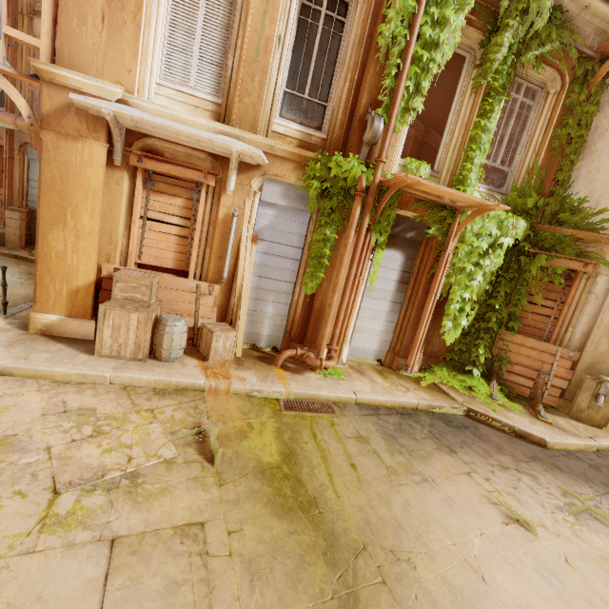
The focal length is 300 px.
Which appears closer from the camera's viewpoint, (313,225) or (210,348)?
(210,348)

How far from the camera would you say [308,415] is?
5445 mm

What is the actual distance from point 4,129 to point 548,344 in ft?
65.9

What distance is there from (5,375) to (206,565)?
4308 mm

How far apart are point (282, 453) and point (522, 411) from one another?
6.44 metres

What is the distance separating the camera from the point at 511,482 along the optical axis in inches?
193

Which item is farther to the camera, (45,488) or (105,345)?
(105,345)

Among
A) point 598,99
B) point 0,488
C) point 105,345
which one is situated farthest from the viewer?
point 598,99

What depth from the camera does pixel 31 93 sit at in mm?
12000

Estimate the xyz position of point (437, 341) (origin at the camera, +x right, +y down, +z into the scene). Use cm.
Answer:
(383, 106, 878)

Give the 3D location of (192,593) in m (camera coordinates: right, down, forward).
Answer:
(-0.92, 2.38, 2.51)

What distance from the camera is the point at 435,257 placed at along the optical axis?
7.68m

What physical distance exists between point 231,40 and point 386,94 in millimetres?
3174

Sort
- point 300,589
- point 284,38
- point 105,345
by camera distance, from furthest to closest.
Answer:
point 284,38
point 105,345
point 300,589

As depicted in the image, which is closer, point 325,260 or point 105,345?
point 105,345

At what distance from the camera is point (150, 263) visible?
6383mm

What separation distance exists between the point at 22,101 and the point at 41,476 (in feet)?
18.9

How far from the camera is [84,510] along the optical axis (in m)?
2.97

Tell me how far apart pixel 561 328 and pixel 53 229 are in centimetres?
1174

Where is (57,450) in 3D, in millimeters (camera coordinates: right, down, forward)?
(-2873, 1700, 3543)

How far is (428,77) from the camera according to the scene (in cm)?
629

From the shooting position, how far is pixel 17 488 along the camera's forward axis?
303 centimetres

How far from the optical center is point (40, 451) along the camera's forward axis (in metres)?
3.46
